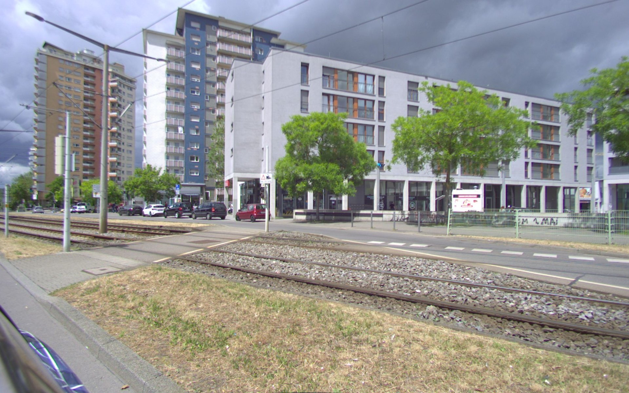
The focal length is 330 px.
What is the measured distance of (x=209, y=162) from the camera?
5914 cm

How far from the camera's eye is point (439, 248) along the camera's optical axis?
9.58 m

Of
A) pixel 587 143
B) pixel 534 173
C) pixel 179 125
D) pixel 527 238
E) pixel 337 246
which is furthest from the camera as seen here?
pixel 179 125

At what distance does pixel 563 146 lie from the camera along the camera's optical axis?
48.9m

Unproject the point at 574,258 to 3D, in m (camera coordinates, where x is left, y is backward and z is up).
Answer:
(-6.31, -7.77, -1.46)

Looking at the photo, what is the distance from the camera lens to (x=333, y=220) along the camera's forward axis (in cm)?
2415

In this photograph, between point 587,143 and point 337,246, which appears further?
point 587,143

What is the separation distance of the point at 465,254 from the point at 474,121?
9.93m

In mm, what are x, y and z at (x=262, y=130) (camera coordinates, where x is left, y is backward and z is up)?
(5160, -36096, 7017)

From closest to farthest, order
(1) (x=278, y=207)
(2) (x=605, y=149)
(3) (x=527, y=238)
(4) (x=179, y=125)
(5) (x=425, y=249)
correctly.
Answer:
(5) (x=425, y=249), (3) (x=527, y=238), (1) (x=278, y=207), (2) (x=605, y=149), (4) (x=179, y=125)

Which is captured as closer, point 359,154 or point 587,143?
point 359,154

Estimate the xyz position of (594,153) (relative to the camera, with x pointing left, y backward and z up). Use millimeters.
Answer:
(-45096, -51679, 6432)

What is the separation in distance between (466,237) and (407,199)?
2672 cm

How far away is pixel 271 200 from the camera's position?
106ft

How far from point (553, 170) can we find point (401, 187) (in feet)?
75.8

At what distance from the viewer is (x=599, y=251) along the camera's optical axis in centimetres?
862

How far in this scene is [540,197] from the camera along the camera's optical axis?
47.4 meters

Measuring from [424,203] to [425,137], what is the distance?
27384mm

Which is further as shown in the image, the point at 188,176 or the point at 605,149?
the point at 188,176

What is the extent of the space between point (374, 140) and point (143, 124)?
54664 mm

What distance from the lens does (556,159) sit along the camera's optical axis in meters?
48.3

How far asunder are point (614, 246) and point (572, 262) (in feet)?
9.74

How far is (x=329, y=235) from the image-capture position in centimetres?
1279
